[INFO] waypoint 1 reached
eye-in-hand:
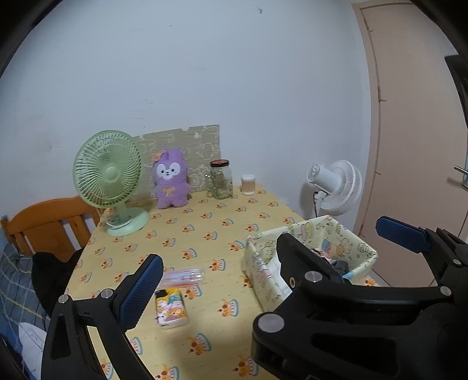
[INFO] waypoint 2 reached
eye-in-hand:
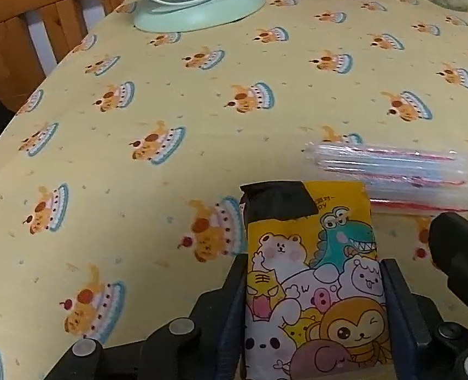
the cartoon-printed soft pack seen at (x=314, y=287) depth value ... 98 millimetres
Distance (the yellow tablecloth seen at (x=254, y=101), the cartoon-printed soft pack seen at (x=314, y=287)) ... 172 millimetres
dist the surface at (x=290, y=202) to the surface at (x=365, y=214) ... 26 millimetres
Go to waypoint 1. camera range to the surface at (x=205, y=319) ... 260 millimetres
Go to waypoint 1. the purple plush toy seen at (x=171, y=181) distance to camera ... 615 millimetres
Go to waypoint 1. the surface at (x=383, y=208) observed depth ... 948 millimetres
